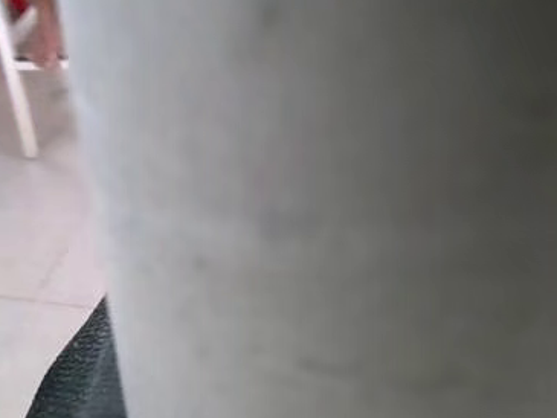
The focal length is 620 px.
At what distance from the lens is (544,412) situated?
5.8cm

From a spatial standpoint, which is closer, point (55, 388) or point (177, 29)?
point (177, 29)

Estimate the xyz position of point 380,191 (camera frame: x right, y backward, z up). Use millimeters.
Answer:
(8, -49, 1)

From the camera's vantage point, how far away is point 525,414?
2.29 inches

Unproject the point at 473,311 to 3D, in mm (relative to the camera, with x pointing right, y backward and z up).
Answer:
(16, -53, -9)

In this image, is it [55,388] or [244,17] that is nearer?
[244,17]

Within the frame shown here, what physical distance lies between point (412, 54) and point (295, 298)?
2.3 cm

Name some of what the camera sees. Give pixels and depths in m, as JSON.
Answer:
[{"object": "leg", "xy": [386, 197], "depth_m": 0.049}]

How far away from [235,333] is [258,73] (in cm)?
2.4

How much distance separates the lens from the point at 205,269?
0.182 ft

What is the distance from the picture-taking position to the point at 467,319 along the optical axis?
0.05 metres

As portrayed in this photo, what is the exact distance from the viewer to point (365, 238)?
5.1 centimetres

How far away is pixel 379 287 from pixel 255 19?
0.02 metres

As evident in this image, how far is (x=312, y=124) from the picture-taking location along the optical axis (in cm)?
4.8

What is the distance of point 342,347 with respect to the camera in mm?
55

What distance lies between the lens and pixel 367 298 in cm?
5.3
